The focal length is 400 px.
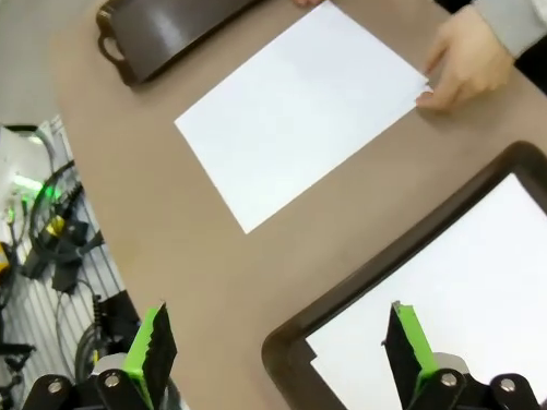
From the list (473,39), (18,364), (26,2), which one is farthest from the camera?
(26,2)

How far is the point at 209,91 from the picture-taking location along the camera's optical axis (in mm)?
560

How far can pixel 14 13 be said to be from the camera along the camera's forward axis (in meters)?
2.738

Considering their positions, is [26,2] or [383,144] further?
[26,2]

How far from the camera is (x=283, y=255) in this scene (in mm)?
457

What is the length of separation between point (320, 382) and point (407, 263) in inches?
6.29

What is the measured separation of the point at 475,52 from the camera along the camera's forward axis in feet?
1.173

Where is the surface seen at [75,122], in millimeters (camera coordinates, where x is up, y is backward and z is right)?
(147, -638, -356)

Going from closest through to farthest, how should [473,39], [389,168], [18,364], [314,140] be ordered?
[473,39], [389,168], [314,140], [18,364]

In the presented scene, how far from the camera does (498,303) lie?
1.191ft

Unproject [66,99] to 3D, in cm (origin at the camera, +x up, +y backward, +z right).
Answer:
(20.1, -66.9, -40.0)

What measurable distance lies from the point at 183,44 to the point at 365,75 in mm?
307

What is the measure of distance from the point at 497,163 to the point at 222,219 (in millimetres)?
335

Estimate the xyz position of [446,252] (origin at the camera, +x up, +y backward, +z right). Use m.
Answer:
(-0.052, -0.397, 0.186)

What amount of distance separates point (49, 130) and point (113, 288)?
46.3cm

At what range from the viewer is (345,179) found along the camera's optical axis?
0.460 metres

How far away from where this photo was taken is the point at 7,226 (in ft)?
2.662

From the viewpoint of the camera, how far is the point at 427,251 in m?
0.403

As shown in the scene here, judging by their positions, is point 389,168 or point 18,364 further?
point 18,364

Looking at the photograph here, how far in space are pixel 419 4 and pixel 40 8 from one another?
3245 millimetres

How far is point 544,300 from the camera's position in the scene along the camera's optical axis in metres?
0.346

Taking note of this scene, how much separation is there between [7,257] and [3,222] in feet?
0.390

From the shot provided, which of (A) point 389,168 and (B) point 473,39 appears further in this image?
(A) point 389,168
